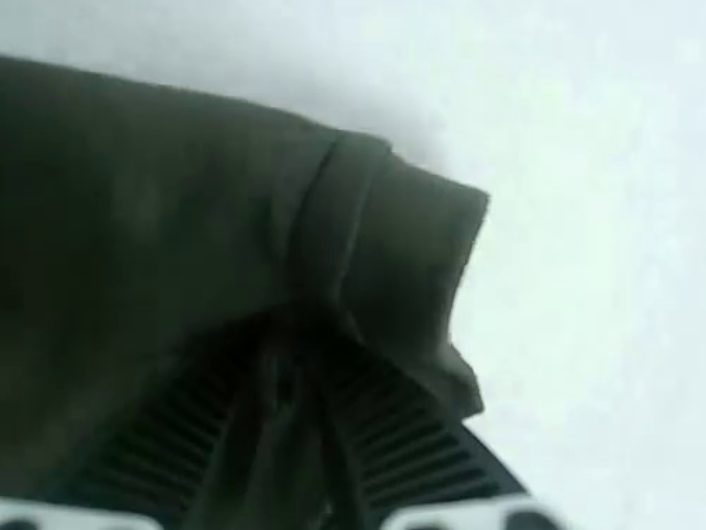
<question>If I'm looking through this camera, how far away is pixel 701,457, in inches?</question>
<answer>5.6</answer>
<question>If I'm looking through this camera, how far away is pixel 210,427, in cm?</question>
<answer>9.7</answer>
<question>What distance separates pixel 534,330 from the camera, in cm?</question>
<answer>13.1</answer>
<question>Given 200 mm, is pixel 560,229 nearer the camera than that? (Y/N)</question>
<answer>Y</answer>
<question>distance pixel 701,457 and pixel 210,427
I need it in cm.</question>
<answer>10.8</answer>
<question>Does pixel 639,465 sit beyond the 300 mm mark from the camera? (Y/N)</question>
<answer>N</answer>
